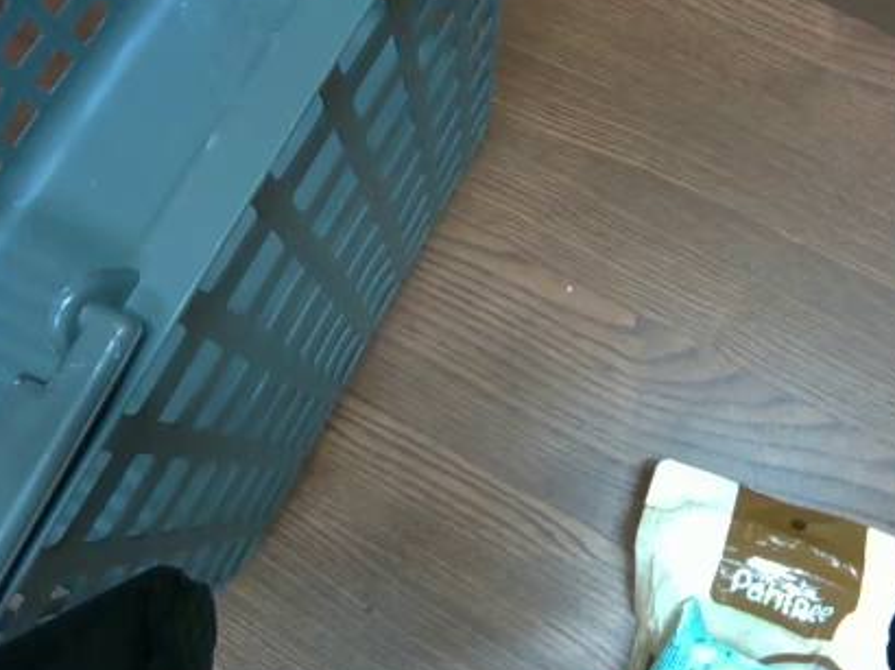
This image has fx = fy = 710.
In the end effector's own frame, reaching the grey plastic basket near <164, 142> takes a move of 23.1 cm to the left, 0.2 cm up and 37.1 cm forward.
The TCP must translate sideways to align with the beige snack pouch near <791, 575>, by 12.4 cm to the right.
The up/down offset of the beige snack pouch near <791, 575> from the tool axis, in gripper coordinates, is 18.1 cm down.
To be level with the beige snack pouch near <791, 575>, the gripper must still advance 20.1 cm.
